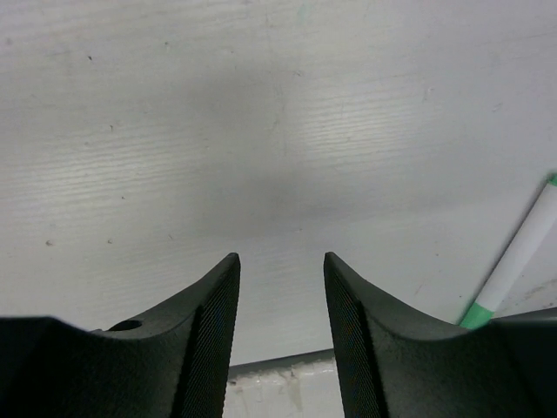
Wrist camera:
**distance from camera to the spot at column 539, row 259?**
About 220 mm.

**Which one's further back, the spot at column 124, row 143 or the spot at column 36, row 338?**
The spot at column 124, row 143.

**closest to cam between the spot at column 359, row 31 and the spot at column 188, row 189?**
The spot at column 359, row 31.

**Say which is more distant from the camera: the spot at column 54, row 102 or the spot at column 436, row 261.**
The spot at column 436, row 261.

